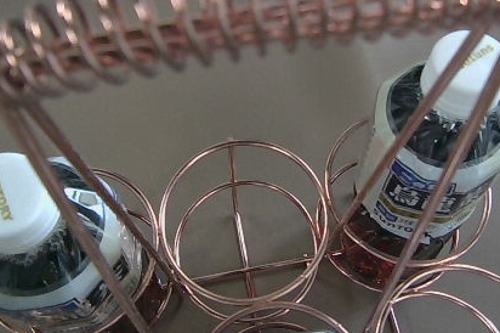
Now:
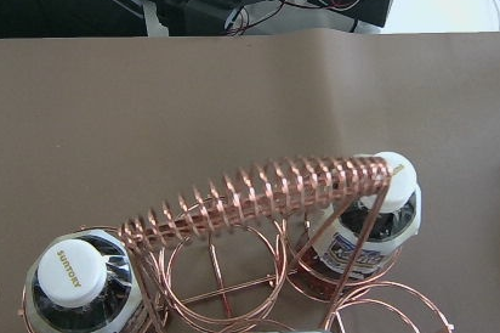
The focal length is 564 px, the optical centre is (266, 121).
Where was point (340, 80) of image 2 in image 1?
hidden
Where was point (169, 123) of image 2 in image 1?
[168, 82]
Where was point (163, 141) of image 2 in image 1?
[162, 103]
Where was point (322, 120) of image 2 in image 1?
[353, 69]
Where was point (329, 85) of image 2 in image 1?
hidden
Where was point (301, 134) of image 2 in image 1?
[329, 86]
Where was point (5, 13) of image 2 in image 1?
out of view
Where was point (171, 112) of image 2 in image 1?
[171, 69]
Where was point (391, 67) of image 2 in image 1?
hidden
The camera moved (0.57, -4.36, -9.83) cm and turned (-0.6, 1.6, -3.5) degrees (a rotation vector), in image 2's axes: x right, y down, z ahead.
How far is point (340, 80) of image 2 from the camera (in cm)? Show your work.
In image 1: hidden, so can't triangulate
Depth by eye ≈ 59.1 cm
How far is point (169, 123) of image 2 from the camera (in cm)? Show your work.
In image 1: (168, 82)
Lens distortion: small
Without the rotation = (168, 82) rotated by (0.6, -1.6, 3.5) degrees = (154, 69)
Parallax in y = 69 − 123 = -54 px
Pixels from centre = 69 − 121 = -52 px
Depth = (focal length × move down − pixels from centre × move ahead) ÷ parallax = (564 × (-4.36) − (-52) × (-9.83)) ÷ (-54) = (-2459.04 − 511.16) ÷ (-54) = -2970.2 ÷ (-54) = 55.0 cm
